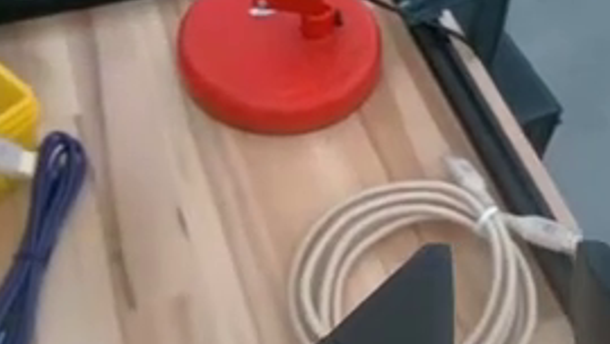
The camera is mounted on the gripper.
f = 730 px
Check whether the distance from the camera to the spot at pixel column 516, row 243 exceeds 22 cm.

yes

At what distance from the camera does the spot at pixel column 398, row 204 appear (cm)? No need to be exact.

48 cm

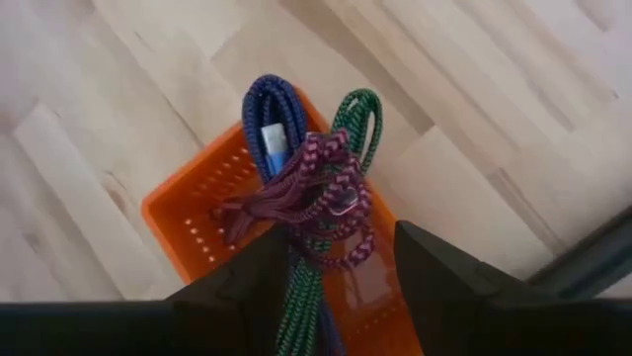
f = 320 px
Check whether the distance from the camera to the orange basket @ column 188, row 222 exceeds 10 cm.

yes

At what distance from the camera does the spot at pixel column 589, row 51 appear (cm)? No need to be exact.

20 cm

